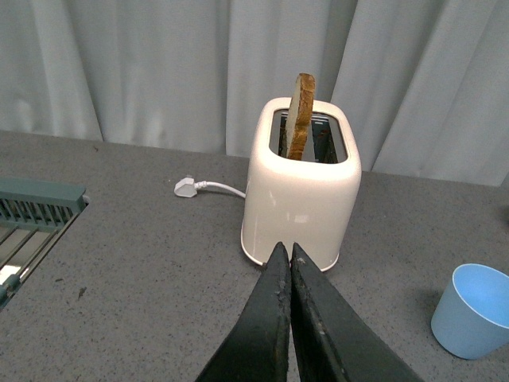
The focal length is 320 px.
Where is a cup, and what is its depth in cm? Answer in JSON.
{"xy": [471, 317], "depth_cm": 30.8}
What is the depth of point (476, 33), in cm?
48.5
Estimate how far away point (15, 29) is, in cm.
58.3
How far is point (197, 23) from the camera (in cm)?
54.3
